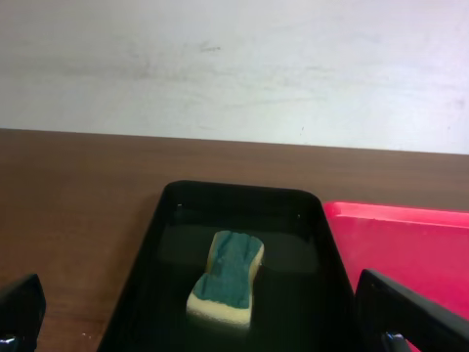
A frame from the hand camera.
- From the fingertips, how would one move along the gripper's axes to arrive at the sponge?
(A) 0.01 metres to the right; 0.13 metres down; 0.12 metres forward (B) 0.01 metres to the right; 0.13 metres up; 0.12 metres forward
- A
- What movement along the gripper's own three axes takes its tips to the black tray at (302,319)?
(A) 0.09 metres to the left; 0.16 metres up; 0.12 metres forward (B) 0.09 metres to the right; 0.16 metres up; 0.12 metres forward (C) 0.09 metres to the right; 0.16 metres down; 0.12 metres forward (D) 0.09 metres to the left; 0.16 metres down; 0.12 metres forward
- C
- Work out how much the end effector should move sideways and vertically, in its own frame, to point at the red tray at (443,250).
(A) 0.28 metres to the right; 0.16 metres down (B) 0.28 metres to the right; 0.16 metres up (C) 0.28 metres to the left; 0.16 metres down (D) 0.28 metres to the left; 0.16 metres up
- A
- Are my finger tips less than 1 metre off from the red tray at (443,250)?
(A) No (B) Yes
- B
